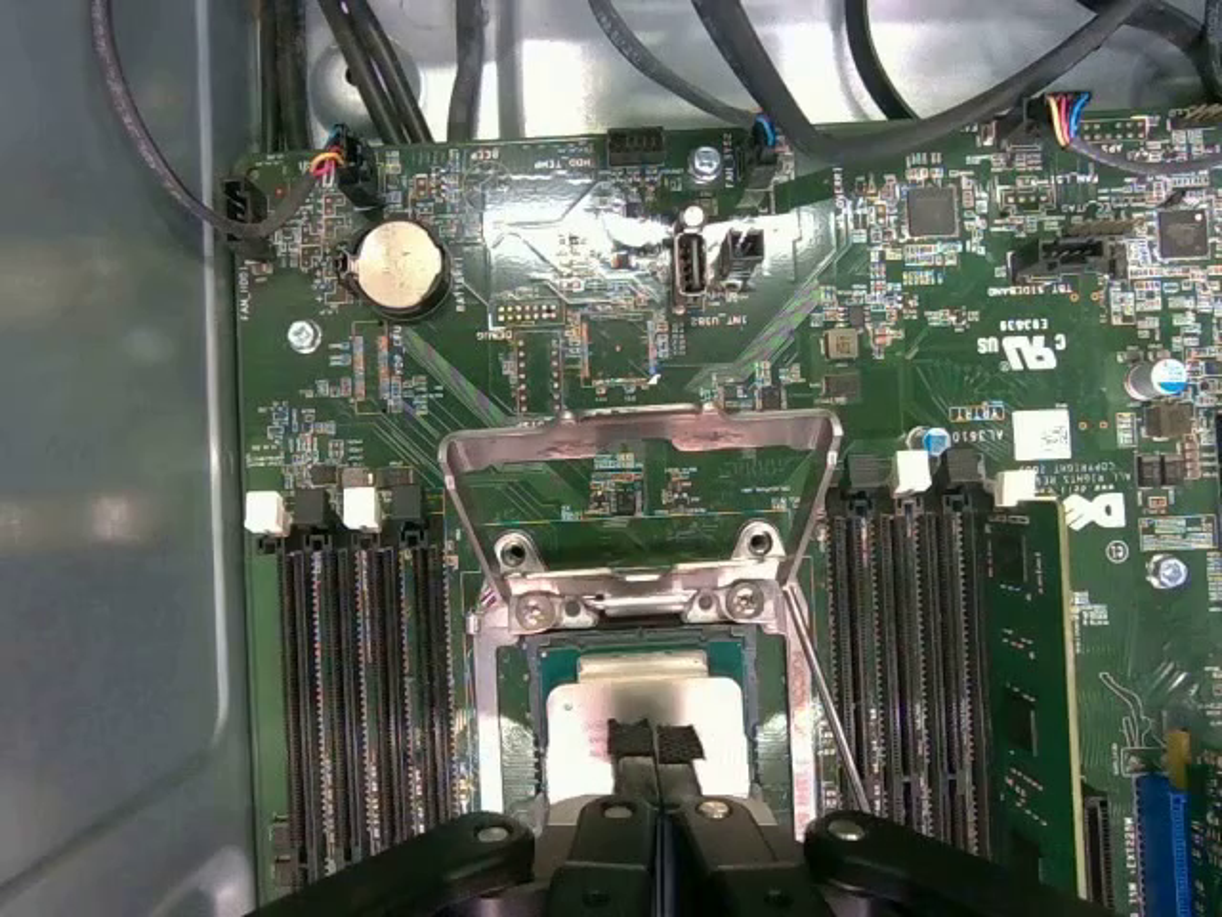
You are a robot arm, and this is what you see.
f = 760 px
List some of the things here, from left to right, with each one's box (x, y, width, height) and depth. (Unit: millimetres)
- green circuit board: [237, 124, 985, 791], 158 mm
- black cable: [256, 0, 27, 153], 192 mm
- black cable: [273, 0, 38, 151], 194 mm
- black memory slot: [277, 550, 32, 338], 173 mm
- black cable: [317, 0, 90, 145], 188 mm
- black cable: [348, 0, 85, 143], 187 mm
- black memory slot: [409, 541, 47, 286], 174 mm
- black cable: [447, 0, 38, 141], 192 mm
- black cable: [588, 0, 168, 126], 126 mm
- black cable: [693, 0, 455, 164], 166 mm
- black memory slot: [829, 516, 34, 244], 173 mm
- black cable: [844, 0, 72, 120], 183 mm
- black memory slot: [850, 506, 36, 306], 172 mm
- black memory slot: [874, 518, 33, 305], 172 mm
- black memory slot: [890, 506, 42, 327], 172 mm
- black memory slot: [918, 512, 41, 330], 171 mm
- black cable: [1067, 138, 155, 40], 161 mm
- blue connector slot: [1134, 774, 57, 143], 166 mm

